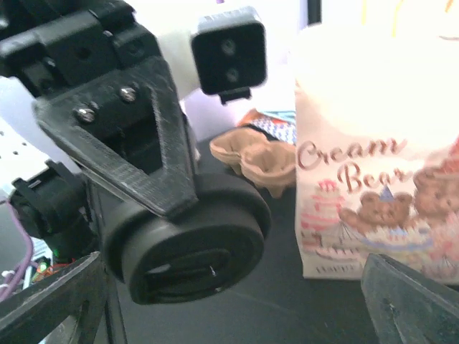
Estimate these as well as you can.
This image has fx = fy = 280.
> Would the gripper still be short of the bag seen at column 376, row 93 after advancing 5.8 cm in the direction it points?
yes
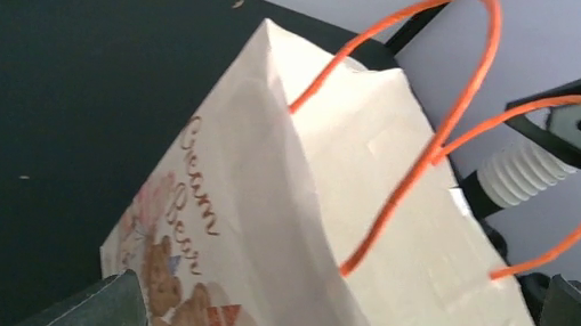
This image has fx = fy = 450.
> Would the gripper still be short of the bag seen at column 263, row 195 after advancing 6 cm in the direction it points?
yes
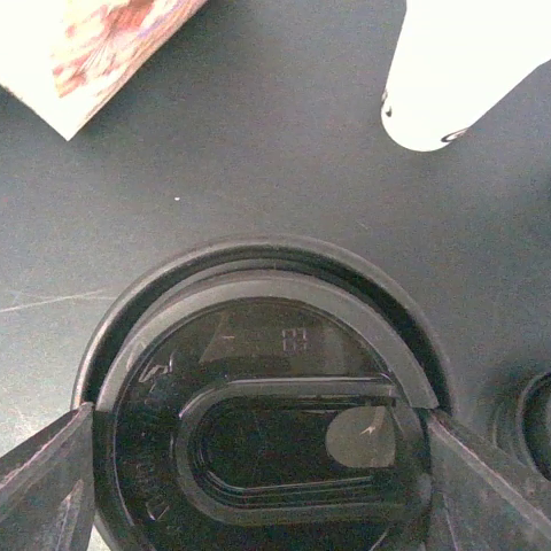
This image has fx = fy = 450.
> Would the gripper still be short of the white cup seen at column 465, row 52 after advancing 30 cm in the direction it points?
no
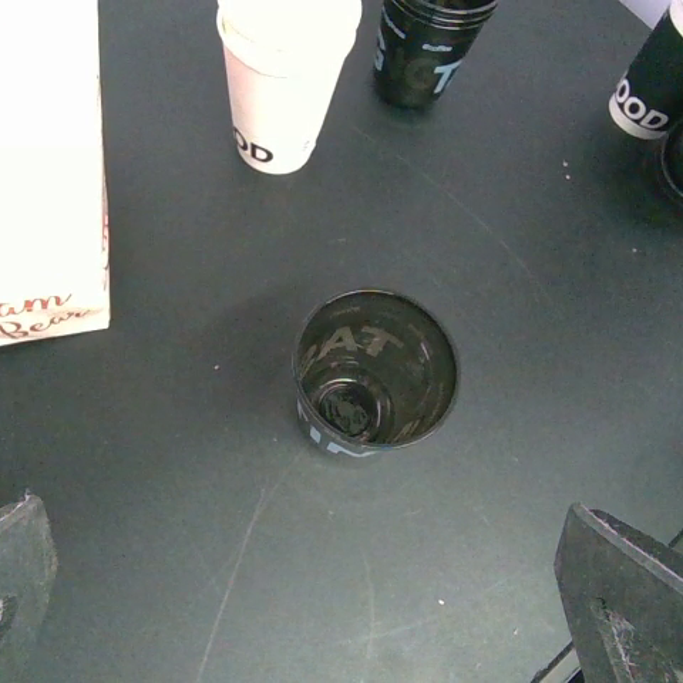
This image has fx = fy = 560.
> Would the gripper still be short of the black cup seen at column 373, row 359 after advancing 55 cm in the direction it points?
no
